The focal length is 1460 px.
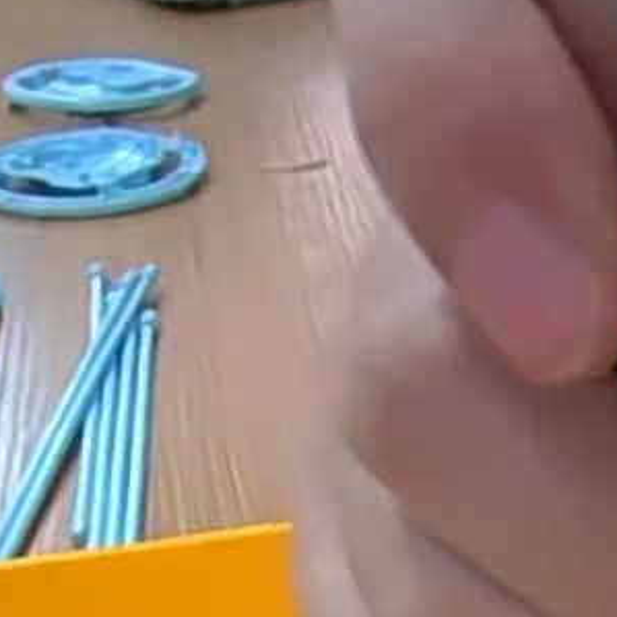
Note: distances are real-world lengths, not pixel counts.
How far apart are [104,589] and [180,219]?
0.345 meters

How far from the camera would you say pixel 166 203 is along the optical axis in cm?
63.0

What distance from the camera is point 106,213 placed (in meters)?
0.619

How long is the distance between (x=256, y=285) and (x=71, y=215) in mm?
107

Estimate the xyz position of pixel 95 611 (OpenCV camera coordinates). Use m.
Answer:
(-0.041, 0.058, 0.283)

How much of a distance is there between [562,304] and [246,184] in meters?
0.587

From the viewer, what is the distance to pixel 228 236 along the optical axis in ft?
1.980

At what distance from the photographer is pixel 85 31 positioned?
1081 mm

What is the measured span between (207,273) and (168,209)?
73 mm

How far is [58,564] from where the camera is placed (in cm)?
27.8

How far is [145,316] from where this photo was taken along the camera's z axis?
1.648 ft

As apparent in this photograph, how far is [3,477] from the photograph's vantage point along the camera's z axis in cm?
40.9

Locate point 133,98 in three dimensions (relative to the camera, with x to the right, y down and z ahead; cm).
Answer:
(-9.4, -11.3, 78.0)

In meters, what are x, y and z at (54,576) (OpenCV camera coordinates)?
(-0.048, 0.051, 0.278)

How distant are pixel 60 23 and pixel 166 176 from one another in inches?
18.42

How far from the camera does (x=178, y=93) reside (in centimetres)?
79.1

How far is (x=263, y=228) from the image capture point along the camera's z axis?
0.620m
